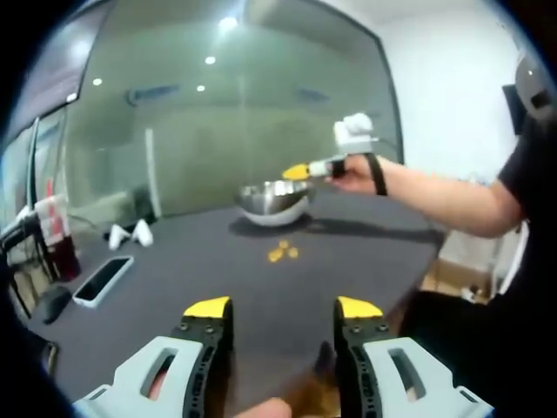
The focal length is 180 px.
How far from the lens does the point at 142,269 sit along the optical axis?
9.95 inches

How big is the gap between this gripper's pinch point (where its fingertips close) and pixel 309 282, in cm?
11.1

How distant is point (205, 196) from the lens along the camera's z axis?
0.72 m

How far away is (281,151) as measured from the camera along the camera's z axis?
0.84 m

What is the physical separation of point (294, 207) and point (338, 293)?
8.34 inches

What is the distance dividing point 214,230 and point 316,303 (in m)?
0.33

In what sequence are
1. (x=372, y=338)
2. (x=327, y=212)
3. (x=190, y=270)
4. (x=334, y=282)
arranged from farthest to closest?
1. (x=327, y=212)
2. (x=190, y=270)
3. (x=334, y=282)
4. (x=372, y=338)

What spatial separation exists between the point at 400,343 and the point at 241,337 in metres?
0.14

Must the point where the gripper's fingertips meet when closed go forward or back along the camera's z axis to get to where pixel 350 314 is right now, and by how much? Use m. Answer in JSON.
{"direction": "back", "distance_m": 0.042}

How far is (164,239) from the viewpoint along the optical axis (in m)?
0.40

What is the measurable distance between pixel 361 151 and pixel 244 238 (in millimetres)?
288

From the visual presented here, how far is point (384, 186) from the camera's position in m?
0.29

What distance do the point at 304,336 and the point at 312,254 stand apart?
0.518ft

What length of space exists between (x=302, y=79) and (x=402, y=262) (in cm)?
97.5

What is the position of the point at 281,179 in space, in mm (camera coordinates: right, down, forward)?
(-11, -152, 874)

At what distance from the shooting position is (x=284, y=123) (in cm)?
81.6

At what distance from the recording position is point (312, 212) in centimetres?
51.5

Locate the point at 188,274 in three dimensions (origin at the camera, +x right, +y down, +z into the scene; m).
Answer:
(-0.148, 0.098, 0.248)

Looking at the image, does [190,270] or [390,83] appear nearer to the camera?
[190,270]

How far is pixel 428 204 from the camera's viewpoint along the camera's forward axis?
244 millimetres

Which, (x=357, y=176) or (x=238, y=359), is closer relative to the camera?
(x=238, y=359)

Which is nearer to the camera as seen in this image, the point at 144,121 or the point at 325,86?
the point at 144,121

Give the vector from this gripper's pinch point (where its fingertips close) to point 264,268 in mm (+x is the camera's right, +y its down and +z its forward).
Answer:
(-26, 33, 137)

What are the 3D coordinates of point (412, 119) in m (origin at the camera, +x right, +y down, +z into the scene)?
(1.092, -0.782, 1.146)

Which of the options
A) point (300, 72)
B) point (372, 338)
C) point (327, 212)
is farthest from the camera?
point (300, 72)

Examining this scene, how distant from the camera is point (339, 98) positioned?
94.2cm

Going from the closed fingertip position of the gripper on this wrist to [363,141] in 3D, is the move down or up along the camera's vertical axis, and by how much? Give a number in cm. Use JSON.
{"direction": "up", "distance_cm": 17.6}
